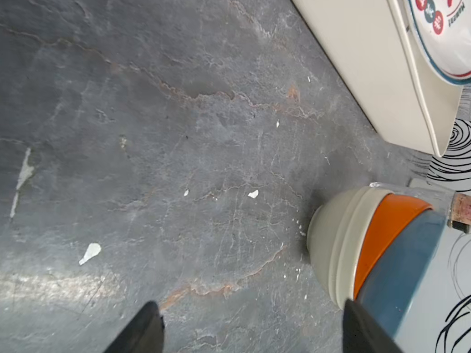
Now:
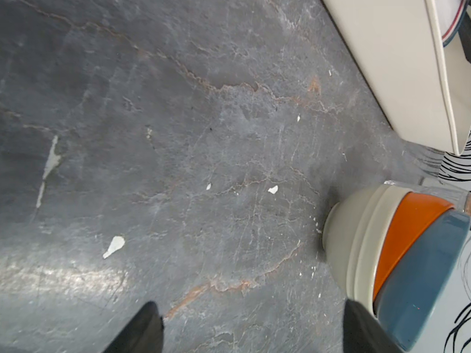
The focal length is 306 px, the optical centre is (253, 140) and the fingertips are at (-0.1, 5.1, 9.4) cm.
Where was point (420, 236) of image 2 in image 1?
[397, 238]
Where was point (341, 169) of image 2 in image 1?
[324, 172]
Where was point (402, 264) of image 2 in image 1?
[379, 265]
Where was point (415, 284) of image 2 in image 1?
[393, 284]
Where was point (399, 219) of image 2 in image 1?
[377, 221]
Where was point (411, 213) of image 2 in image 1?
[388, 215]
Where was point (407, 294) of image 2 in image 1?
[386, 294]
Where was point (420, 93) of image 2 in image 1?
[398, 101]
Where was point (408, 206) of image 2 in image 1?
[385, 208]
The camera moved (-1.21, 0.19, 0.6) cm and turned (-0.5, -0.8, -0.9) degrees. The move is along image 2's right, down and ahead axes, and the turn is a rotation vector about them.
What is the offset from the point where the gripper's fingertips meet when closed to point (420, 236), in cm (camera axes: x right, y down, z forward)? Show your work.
Same point in image 1: (397, 238)
Lens distortion: small
Without the rotation = (397, 238) rotated by (0.5, 0.8, 0.9) degrees = (400, 238)
Shift in x = 400 − 420 = -20 px
Pixels from centre = 400 − 253 = 147 px
Depth = (focal length × move right − pixels from centre × move ahead) / shift = (306 × (-1.21) − 147 × 0.6) / (-20) = (-370.26 − 88.2) / (-20) = -458.46 / (-20) = 22.9 cm
Right of the camera ≈ 12.6 cm
Down from the camera ≈ 6.8 cm
Offset = (right, down, depth) − fingertips = (12.6, 6.8, 22.9) − (-0.1, 5.1, 9.4) = (12.7, 1.7, 13.5) cm
Between the fingers? no
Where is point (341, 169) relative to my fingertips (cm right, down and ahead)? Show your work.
Same point in image 1: (324, 172)
Lens distortion: small
Without the rotation = (324, 172) rotated by (0.5, 0.8, 0.9) degrees = (328, 171)
Shift in x = 328 − 341 = -13 px
Pixels from centre = 328 − 253 = 75 px
Depth = (focal length × move right − pixels from centre × move ahead) / shift = (306 × (-1.21) − 75 × 0.6) / (-13) = (-370.26 − 45) / (-13) = -415.26 / (-13) = 31.9 cm
Right of the camera ≈ 9.2 cm
Down from the camera ≈ 2.8 cm
Offset = (right, down, depth) − fingertips = (9.2, 2.8, 31.9) − (-0.1, 5.1, 9.4) = (9.3, -2.3, 22.5) cm
Between the fingers? no
